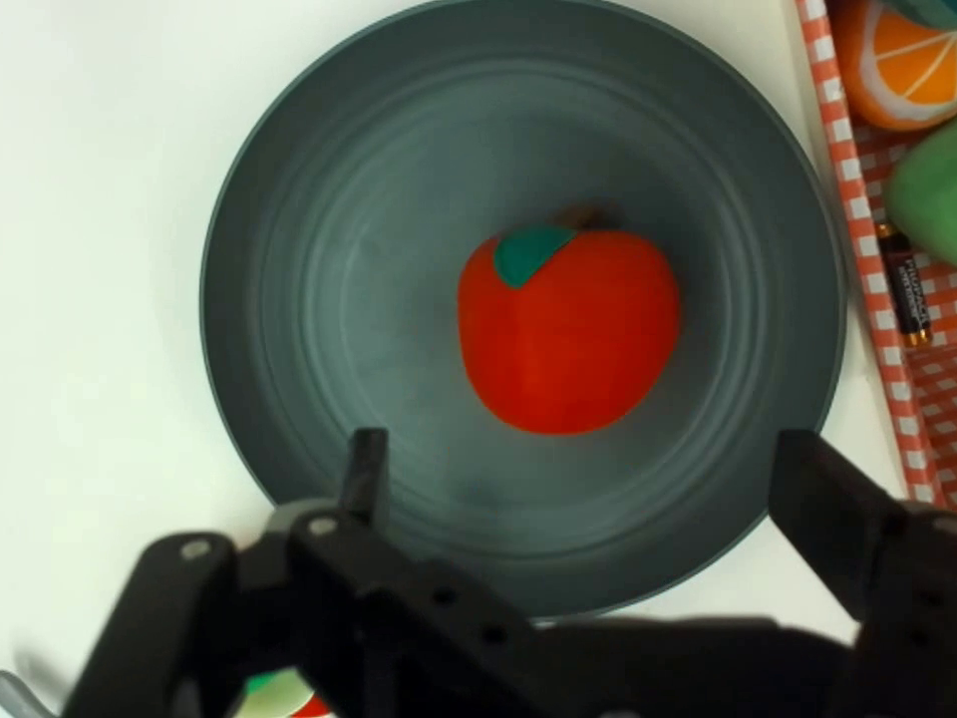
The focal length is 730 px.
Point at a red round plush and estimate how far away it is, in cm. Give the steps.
Location: (564, 338)
Endpoints: (459, 330), (679, 330)
Apparent span = 679 − 459 = 220 px
Real span ≈ 8.1 cm
Depth = focal length × real span / apparent span = 730 × 8.1 / 220 = 26.9 cm
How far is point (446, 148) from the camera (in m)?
0.303
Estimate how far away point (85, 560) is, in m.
0.396
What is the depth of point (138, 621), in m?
0.094
